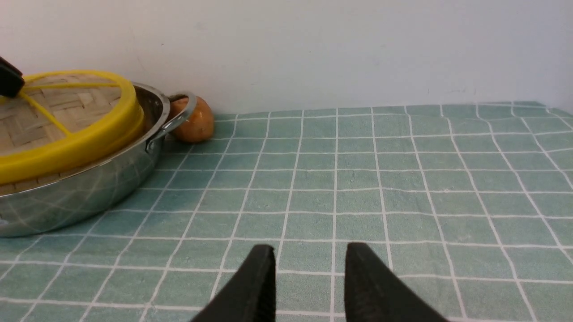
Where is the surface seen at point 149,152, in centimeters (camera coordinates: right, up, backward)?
(-15.1, 1.6, -42.3)

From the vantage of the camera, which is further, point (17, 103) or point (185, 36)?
point (185, 36)

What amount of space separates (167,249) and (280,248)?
0.336ft

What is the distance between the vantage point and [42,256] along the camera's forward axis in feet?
1.211

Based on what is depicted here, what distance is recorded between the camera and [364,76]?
0.551m

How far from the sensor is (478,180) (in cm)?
41.4

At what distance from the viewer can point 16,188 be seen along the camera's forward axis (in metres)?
0.357

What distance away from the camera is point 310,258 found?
34.5 centimetres

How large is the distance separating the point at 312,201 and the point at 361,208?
50 millimetres

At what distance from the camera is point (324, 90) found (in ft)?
1.867

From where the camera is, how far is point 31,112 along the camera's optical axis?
41.8 cm

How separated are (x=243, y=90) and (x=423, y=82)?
24.8 cm

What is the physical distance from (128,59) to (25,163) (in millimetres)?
274

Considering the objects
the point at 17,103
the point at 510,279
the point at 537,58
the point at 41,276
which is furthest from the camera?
the point at 537,58

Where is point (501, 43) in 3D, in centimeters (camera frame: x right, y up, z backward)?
(25.6, 15.5, -50.7)

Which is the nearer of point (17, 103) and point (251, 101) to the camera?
point (17, 103)

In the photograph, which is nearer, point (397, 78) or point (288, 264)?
point (288, 264)

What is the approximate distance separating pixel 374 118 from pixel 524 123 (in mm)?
180

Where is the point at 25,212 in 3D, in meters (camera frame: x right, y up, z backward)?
(-0.231, -0.038, -0.349)

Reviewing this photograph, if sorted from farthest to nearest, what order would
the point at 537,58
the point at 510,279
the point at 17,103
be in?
the point at 537,58, the point at 17,103, the point at 510,279

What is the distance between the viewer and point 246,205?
41.8cm

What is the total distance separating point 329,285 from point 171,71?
403 millimetres

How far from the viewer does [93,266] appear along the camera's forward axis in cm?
35.4
